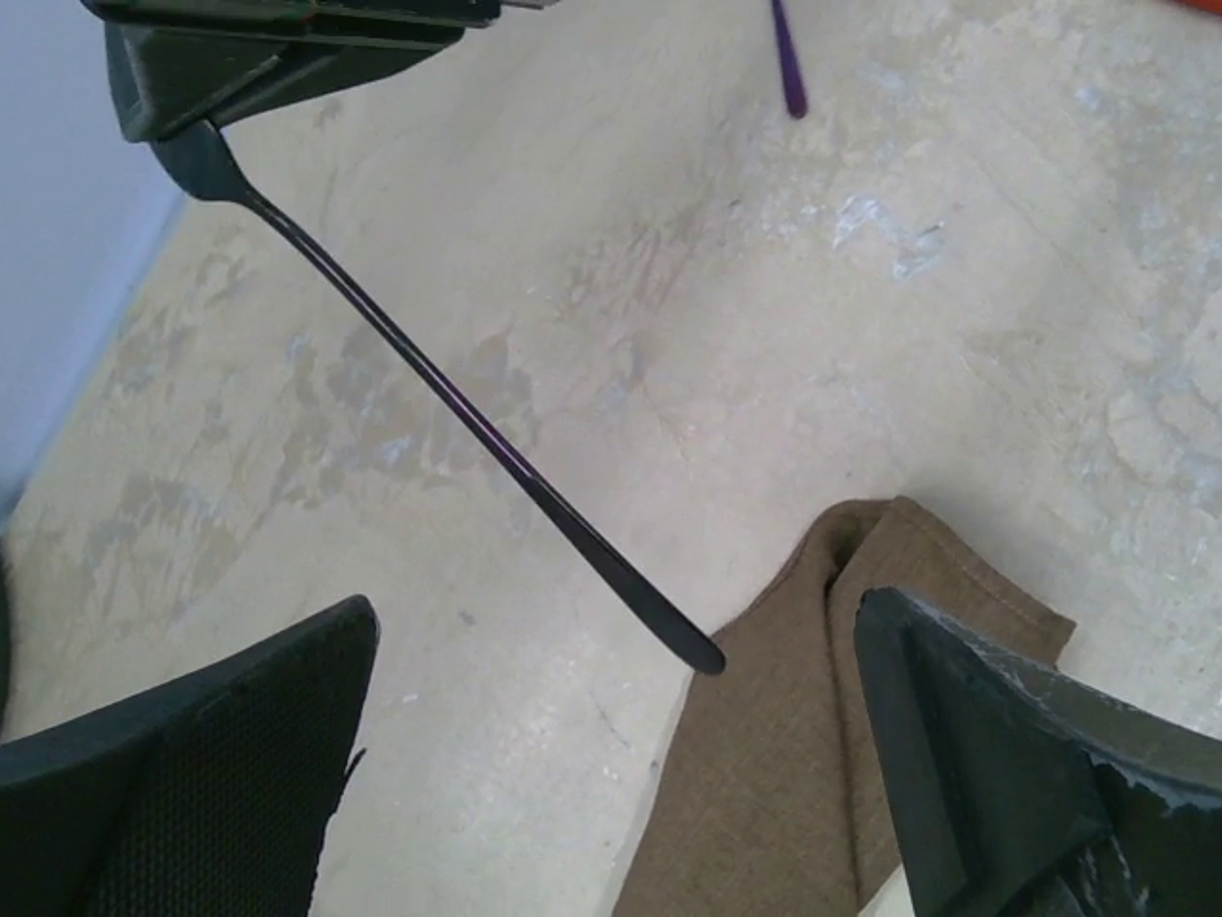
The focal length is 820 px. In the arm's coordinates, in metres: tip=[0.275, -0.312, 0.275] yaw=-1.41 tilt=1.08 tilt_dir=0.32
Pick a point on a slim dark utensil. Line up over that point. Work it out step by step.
Slim dark utensil: at (195, 153)
Going straight down, the gripper lands at: (795, 635)
Error right in the image ≈ -0.096 m
Error up in the image ≈ 0.099 m
Image right, in the arm's axes = (cos(yaw), sin(yaw)) = (cos(-1.41), sin(-1.41)) = (0.160, -0.987)
Image up, in the arm's axes = (-sin(yaw), cos(yaw)) = (0.987, 0.160)
Move = error right × image right + error up × image up = -0.096 × (0.160, -0.987) + 0.099 × (0.987, 0.160) = (0.082, 0.111) m
Goal = tip + move = (0.275, -0.312) + (0.082, 0.111) = (0.357, -0.201) m
Length of the move = √(0.082² + 0.111²) = 0.138 m
Lined up before moving (within 0.02 m)? 0.138 ≥ 0.02, so no
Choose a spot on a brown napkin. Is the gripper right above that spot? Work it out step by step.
Brown napkin: at (768, 841)
Going straight down, the gripper lands at: (795, 635)
Error right in the image ≈ -0.015 m
Error up in the image ≈ -0.086 m
Image right, in the arm's axes = (cos(yaw), sin(yaw)) = (cos(-1.41), sin(-1.41)) = (0.160, -0.987)
Image up, in the arm's axes = (-sin(yaw), cos(yaw)) = (0.987, 0.160)
Move = error right × image right + error up × image up = -0.015 × (0.160, -0.987) + (-0.086) × (0.987, 0.160) = (-0.087, 0.001) m
Goal = tip + move = (0.275, -0.312) + (-0.087, 0.001) = (0.188, -0.311) m
Length of the move = √((-0.087)² + 0.001²) = 0.087 m
Lined up (within 0.02 m)? 0.087 ≥ 0.02, so no
